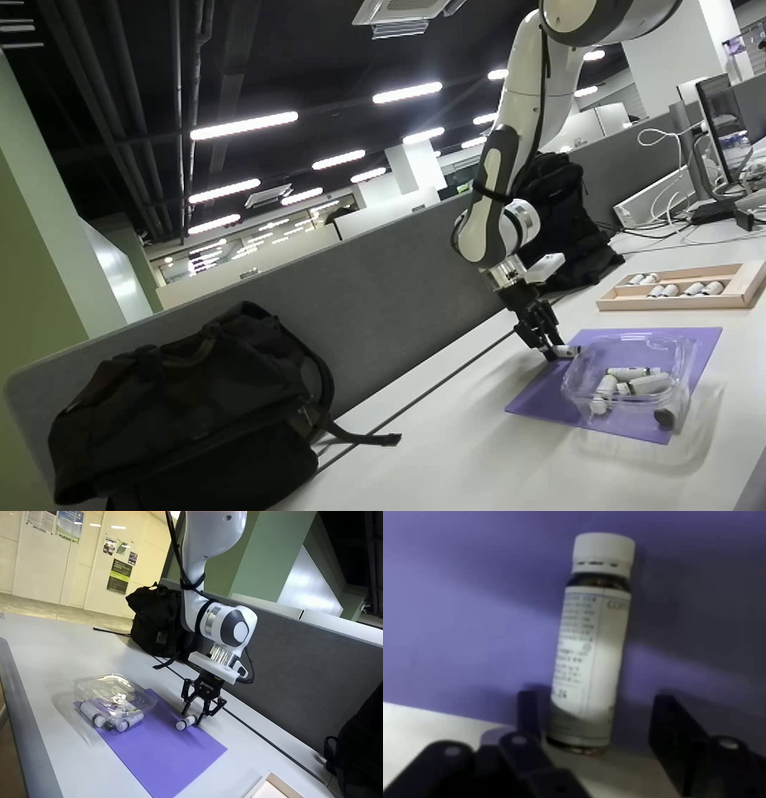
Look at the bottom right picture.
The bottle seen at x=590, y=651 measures 25 mm across.
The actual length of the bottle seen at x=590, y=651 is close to 81 mm.
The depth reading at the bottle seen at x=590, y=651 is 162 mm.
